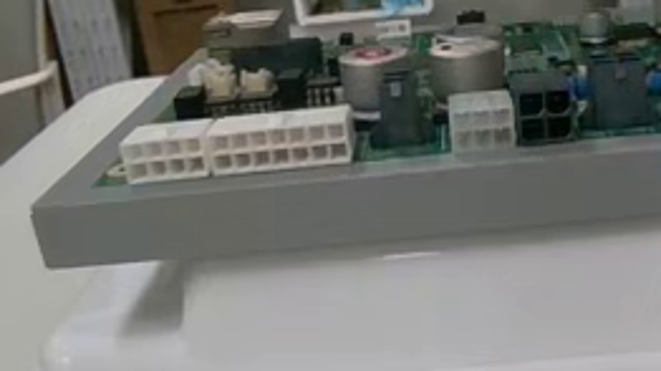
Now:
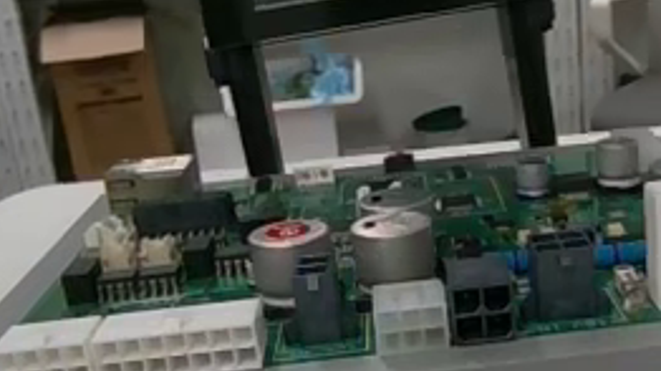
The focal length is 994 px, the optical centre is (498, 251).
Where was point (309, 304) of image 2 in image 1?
[392, 110]
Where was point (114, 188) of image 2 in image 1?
[212, 37]
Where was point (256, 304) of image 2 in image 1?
[346, 108]
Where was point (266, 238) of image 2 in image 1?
[354, 58]
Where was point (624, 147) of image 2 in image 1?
out of view
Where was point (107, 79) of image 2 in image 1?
out of view
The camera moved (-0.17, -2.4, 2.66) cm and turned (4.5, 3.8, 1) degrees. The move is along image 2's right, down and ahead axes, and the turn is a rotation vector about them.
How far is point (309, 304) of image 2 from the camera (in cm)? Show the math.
Match in image 1: (392, 110)
Lens distortion: small
Corrected for the turn = (392, 110) rotated by (-4.5, -3.8, -1) degrees = (324, 190)
Parallax in y = 190 - 304 = -114 px
Pixels from centre = 190 - 251 = -61 px
Depth = (focal length × move down - pixels from centre × move ahead) / parallax = (994 × (-2.4) - (-61) × 2.66) / (-114) = (-2385.6 - (-162.26)) / (-114) = -2223.34 / (-114) = 19.5 cm
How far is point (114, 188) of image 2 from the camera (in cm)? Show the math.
Match in image 1: (212, 37)
Lens distortion: small
Corrected for the turn = (212, 37) rotated by (-4.5, -3.8, -1) degrees = (140, 119)
Parallax in y = 119 - 188 = -69 px
Pixels from centre = 119 - 251 = -132 px
Depth = (focal length × move down - pixels from centre × move ahead) / parallax = (994 × (-2.4) - (-132) × 2.66) / (-69) = (-2385.6 - (-351.12)) / (-69) = -2034.48 / (-69) = 29.5 cm
